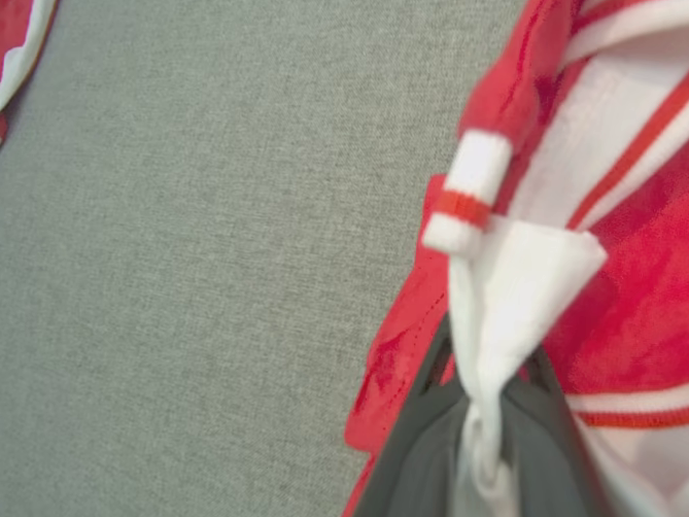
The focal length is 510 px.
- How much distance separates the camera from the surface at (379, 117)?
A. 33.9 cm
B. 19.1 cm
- B
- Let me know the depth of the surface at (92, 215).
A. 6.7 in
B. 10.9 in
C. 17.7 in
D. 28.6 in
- B
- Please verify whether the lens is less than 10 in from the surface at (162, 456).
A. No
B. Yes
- B
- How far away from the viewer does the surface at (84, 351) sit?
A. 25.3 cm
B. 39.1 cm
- A
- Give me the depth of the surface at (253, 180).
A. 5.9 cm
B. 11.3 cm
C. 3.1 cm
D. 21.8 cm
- D
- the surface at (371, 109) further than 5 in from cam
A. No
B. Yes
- B
